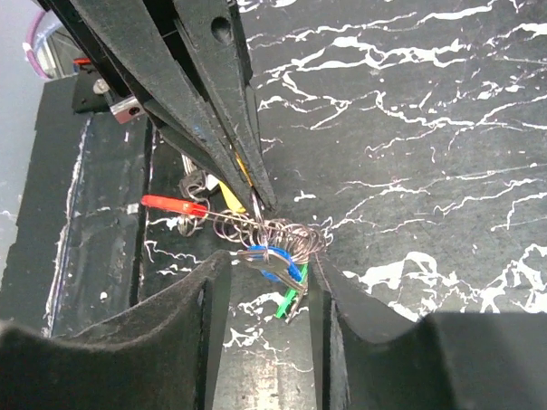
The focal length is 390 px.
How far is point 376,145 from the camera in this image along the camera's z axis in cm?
30.7

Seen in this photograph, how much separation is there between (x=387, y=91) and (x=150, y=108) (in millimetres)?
212

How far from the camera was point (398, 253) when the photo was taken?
26.6cm

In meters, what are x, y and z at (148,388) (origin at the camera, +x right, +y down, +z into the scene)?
(-0.020, 0.029, 0.062)

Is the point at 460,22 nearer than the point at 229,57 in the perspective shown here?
No

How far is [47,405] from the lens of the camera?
4.2 centimetres

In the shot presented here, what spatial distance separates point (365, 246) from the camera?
0.274 metres

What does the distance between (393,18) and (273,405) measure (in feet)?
1.108

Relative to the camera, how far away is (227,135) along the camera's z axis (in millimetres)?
167

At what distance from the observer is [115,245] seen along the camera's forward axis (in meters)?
0.325

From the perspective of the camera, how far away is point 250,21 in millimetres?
401

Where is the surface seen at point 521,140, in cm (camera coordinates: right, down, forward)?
(18.2, -4.7, 28.1)

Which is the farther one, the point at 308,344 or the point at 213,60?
the point at 308,344

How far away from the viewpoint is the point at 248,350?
26.2 centimetres

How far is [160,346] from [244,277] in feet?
0.719

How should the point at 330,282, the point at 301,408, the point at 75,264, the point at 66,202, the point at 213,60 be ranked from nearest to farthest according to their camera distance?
the point at 330,282 → the point at 213,60 → the point at 301,408 → the point at 75,264 → the point at 66,202

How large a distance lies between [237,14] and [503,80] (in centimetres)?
23.4

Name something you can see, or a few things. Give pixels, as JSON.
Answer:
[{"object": "keyring", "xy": [274, 233]}]
